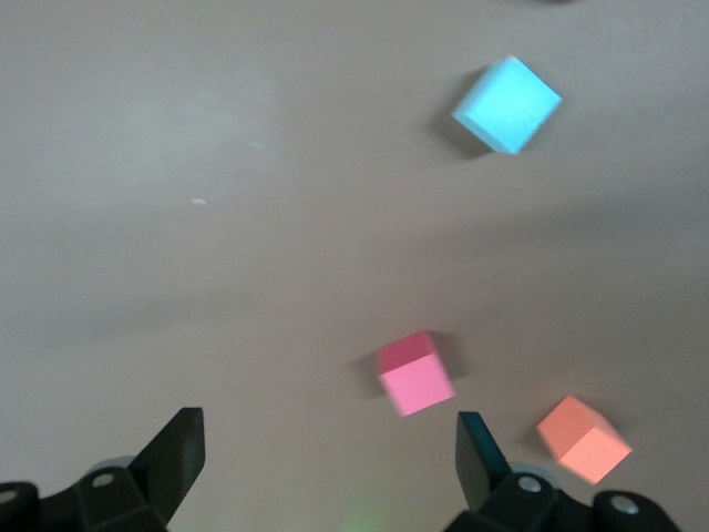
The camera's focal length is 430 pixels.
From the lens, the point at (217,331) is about 513mm away.
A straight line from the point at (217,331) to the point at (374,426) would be 233mm long.
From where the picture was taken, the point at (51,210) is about 466mm away.
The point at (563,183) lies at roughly 459mm from the camera.
